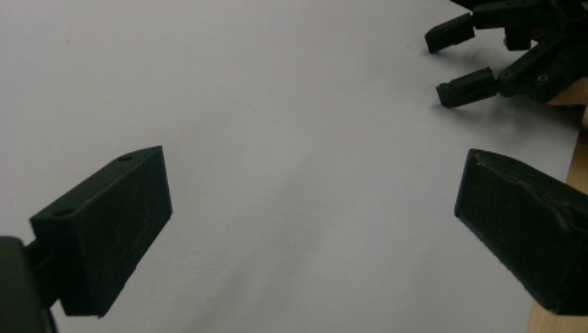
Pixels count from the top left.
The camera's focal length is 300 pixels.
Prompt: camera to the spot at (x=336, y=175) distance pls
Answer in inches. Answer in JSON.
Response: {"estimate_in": 8.2}

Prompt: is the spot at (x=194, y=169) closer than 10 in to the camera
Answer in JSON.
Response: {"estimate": true}

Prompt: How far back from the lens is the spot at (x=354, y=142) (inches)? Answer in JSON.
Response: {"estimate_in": 9.0}

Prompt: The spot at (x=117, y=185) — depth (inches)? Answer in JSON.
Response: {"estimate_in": 2.8}

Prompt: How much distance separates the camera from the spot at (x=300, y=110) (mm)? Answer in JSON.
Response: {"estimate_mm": 237}

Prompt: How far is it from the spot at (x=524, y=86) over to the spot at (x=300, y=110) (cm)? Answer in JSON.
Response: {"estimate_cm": 16.4}

